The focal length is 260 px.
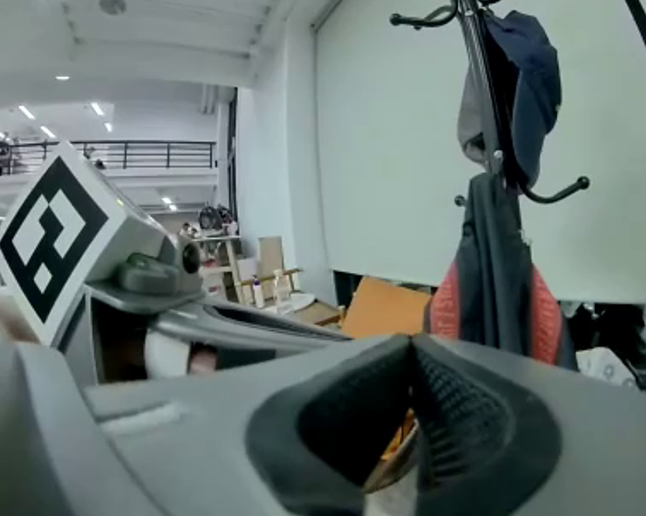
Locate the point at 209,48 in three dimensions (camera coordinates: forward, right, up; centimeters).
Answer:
(222.6, -135.6, 204.6)

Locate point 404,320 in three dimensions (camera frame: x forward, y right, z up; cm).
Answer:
(71.4, 22.1, -18.3)

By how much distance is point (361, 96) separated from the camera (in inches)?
45.61

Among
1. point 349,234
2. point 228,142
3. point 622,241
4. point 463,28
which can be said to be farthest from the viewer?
point 228,142

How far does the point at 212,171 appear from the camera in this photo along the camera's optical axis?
7.19m

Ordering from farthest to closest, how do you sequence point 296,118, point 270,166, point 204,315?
point 270,166
point 296,118
point 204,315

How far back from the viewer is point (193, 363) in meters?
0.13

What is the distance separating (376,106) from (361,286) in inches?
32.10

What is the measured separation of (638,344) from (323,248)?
5.517 feet

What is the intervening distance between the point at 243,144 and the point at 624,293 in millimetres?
3604

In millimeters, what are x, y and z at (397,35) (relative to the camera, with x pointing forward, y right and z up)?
(854, 262, 987)

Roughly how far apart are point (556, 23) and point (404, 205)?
0.84 m

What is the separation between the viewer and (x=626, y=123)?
25.4 cm

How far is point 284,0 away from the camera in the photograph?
1.45 meters

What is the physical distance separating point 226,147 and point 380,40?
6.84m

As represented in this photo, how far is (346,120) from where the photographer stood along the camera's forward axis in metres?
1.32

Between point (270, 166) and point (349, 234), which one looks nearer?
point (349, 234)

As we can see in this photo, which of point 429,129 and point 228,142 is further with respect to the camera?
point 228,142

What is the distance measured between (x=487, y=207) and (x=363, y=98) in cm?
122.9

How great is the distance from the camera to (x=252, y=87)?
2.60 meters

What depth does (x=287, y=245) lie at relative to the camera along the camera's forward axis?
5.906 feet

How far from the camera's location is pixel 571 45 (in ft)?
0.98

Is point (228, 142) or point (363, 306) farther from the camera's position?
point (228, 142)
